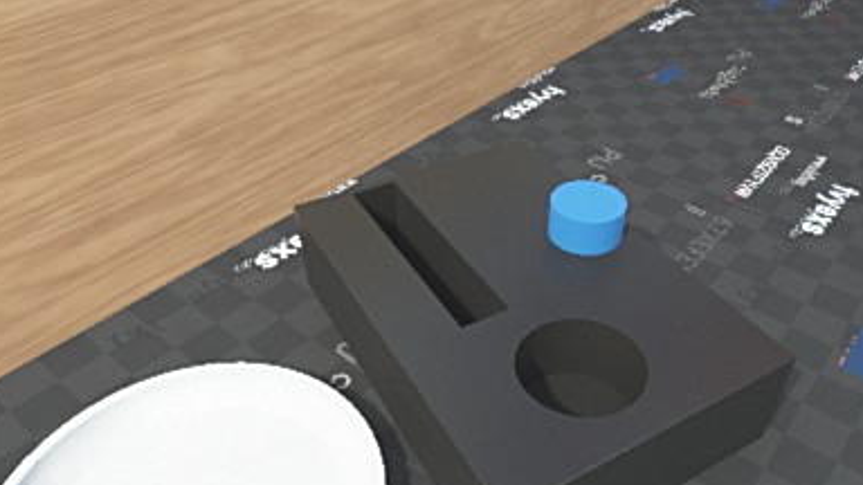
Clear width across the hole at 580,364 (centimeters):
5.1 centimetres
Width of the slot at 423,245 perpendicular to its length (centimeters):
2.3 centimetres
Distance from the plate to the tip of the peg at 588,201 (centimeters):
1.8 centimetres
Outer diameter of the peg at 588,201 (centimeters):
3.4 centimetres
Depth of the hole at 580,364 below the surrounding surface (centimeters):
3.3 centimetres
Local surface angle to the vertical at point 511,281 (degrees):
90°
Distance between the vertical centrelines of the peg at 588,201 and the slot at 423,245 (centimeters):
7.6 centimetres
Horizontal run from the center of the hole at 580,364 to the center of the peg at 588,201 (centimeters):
8.5 centimetres
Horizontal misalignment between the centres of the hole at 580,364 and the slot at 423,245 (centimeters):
9.7 centimetres
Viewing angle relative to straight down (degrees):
53°
